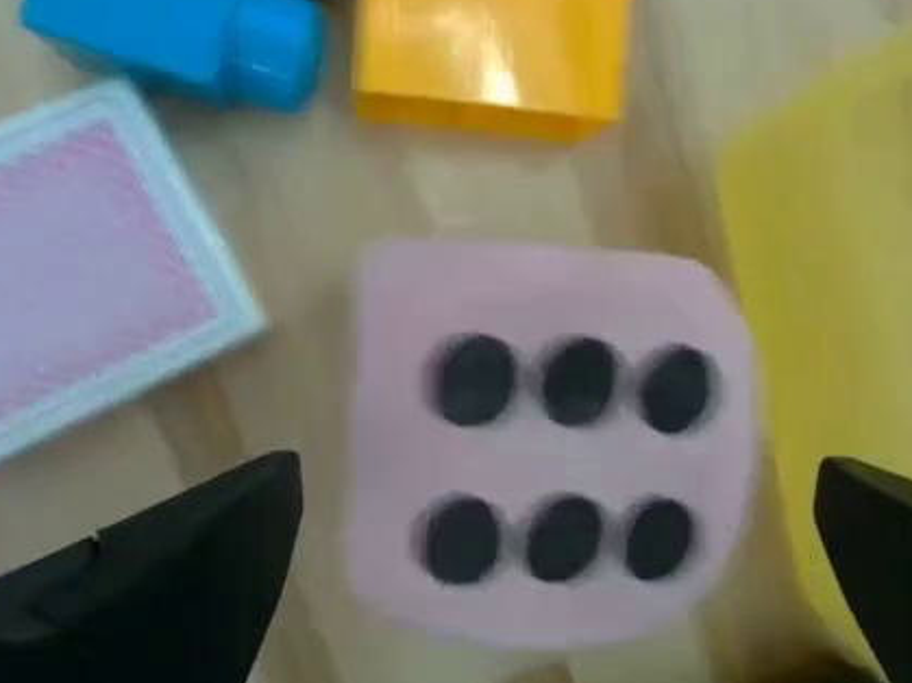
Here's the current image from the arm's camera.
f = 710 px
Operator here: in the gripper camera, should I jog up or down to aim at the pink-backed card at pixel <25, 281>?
up
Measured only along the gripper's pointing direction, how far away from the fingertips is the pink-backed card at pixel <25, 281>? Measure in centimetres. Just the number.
6.1
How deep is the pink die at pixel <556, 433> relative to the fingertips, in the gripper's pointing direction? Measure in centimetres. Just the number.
2.1
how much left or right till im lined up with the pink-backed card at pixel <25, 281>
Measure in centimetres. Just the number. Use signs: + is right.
-11.8
